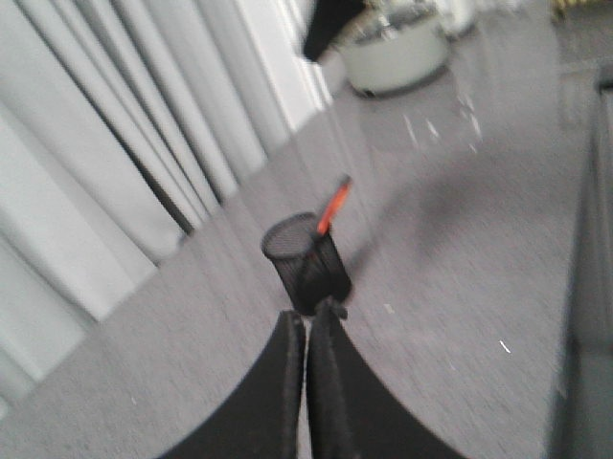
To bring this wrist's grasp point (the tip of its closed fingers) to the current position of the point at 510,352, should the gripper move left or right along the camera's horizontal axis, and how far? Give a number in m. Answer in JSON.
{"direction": "right", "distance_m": 0.191}

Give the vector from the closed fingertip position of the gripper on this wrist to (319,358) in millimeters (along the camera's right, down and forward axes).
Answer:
(3, -5, -25)

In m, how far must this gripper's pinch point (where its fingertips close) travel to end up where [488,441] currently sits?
0.340

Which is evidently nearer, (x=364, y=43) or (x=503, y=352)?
(x=503, y=352)

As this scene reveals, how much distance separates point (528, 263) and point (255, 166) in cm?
66.5

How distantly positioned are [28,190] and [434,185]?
1.911 ft

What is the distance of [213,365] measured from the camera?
56.3 cm

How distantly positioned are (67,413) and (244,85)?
28.52 inches

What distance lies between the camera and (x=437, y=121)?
928 millimetres

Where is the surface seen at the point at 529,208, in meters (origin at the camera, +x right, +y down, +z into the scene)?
(0.286, -0.002, 0.612)

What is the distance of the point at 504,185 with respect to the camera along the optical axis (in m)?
0.673

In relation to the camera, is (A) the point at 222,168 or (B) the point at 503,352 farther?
(A) the point at 222,168

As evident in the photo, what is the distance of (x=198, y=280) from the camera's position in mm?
733

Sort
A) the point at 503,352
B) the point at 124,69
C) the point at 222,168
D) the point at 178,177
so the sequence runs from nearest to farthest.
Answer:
the point at 503,352
the point at 124,69
the point at 178,177
the point at 222,168

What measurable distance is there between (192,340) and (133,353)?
0.288 ft

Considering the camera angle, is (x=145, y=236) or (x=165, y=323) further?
(x=145, y=236)

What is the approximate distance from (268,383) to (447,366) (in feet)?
1.373

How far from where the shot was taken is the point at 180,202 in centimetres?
88.3

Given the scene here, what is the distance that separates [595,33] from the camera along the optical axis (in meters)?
1.033

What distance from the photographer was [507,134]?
791 mm

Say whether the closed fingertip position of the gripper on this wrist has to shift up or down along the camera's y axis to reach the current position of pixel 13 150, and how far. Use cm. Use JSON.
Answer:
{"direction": "up", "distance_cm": 11.2}

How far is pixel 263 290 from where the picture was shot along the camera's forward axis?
2.156ft

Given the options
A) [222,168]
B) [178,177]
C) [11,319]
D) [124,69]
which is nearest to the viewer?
[11,319]

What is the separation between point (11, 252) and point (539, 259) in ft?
2.225

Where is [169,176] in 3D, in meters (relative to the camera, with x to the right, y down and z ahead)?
(-0.250, -0.062, 0.856)

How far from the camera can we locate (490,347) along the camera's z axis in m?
0.456

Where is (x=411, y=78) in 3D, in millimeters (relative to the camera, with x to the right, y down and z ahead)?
(243, -307, 1105)
